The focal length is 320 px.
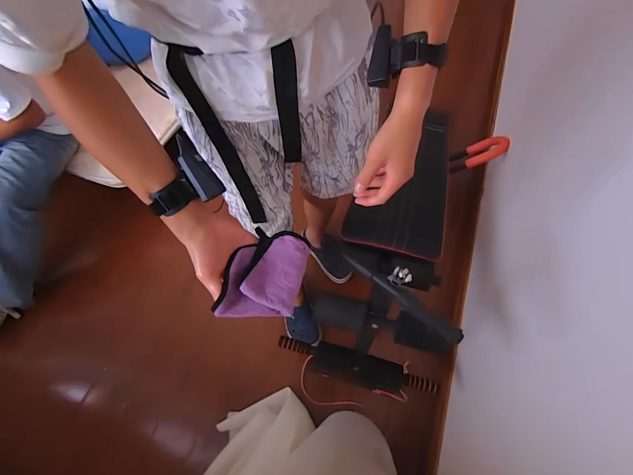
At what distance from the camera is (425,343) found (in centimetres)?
64.4

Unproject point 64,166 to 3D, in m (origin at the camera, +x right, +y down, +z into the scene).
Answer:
(-1.035, -0.293, 1.304)

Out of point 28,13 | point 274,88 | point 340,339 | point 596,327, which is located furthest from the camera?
point 340,339

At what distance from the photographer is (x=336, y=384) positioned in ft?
3.805

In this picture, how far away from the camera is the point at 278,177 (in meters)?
0.659

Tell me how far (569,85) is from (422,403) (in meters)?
1.337

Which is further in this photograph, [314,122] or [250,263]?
[314,122]

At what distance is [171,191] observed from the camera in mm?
429

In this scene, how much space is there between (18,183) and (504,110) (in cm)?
207.5

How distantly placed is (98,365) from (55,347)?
18.7cm

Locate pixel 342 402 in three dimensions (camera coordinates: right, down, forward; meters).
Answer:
(0.092, 0.585, 1.125)

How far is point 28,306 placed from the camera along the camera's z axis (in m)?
1.275

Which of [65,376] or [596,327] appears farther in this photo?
[65,376]

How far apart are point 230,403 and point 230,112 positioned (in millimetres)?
962

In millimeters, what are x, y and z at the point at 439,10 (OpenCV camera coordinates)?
(139, -256, 358)

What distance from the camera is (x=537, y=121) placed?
1.354 metres

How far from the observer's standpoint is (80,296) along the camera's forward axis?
1375 millimetres

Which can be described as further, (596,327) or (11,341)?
(11,341)

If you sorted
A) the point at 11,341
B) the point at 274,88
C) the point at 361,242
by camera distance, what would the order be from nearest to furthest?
the point at 274,88, the point at 361,242, the point at 11,341

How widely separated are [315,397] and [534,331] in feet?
2.519

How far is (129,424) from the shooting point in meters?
1.388

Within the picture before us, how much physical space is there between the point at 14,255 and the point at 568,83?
86.95 inches

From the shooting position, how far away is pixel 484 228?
4.088 feet
